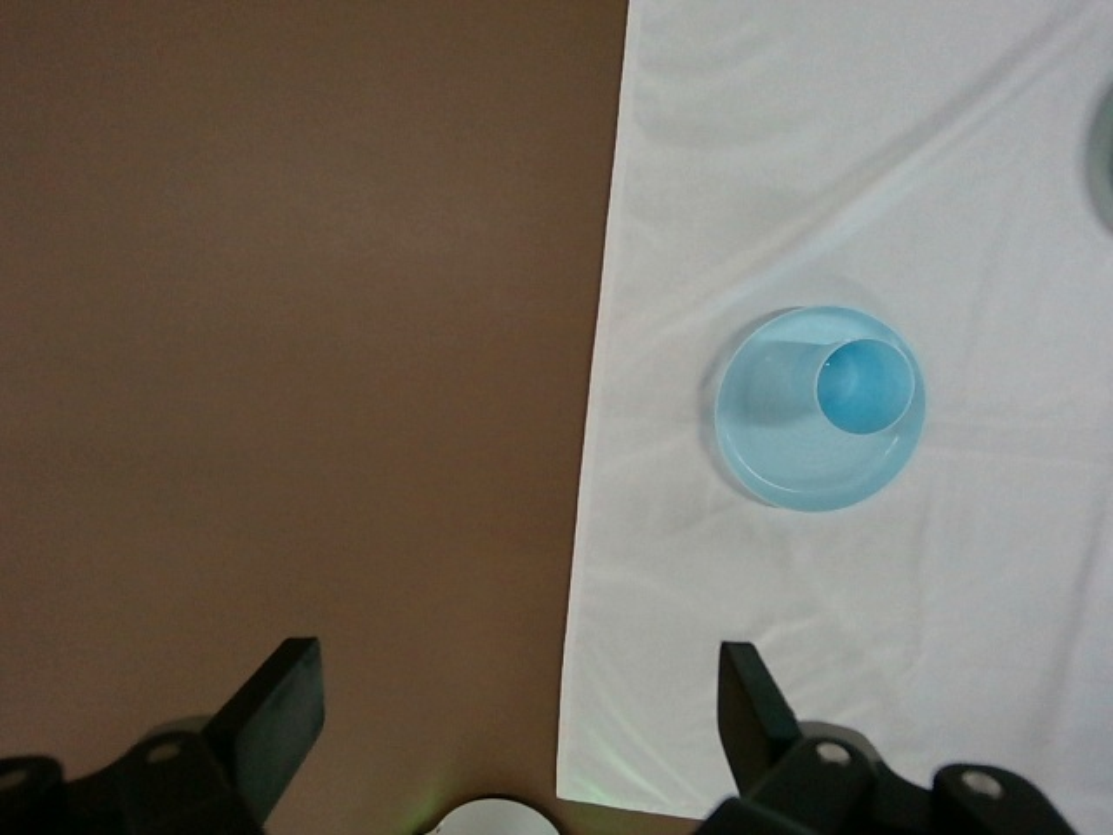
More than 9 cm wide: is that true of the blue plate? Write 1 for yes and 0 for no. 1
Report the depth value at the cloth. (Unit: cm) 56.4 cm
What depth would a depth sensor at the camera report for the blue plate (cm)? 60.5 cm
